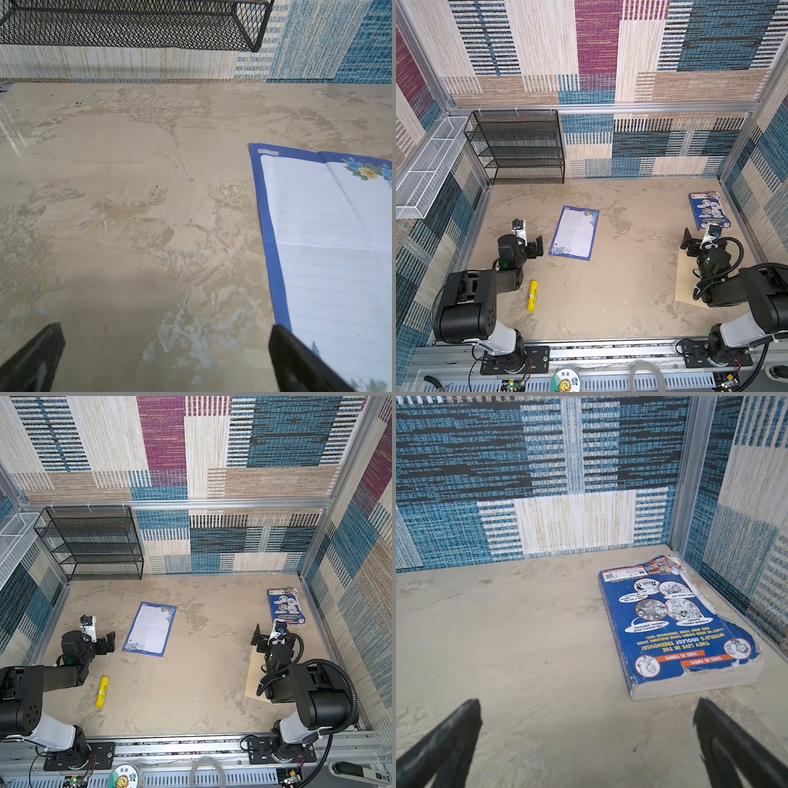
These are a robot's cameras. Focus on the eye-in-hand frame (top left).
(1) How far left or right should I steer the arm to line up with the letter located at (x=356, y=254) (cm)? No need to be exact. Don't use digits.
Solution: right by sixteen centimetres
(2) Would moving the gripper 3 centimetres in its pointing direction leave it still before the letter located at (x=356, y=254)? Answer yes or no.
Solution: yes
